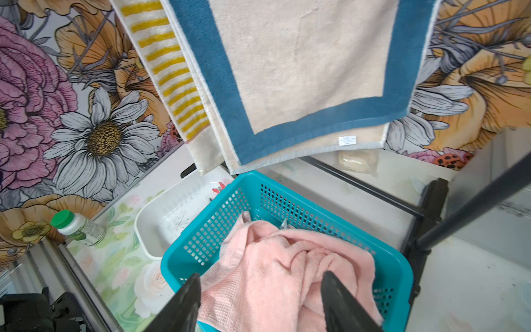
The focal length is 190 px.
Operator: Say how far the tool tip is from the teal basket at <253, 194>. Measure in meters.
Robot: 0.358
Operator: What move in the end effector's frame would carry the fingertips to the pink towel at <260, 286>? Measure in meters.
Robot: left by 0.001, down by 0.206, forward by 0.135
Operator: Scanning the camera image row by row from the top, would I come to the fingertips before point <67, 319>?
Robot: yes
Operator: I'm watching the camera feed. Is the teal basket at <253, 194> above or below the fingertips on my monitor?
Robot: above
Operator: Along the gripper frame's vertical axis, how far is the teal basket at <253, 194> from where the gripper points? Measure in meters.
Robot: down by 0.157
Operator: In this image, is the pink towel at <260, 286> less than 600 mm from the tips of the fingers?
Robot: yes
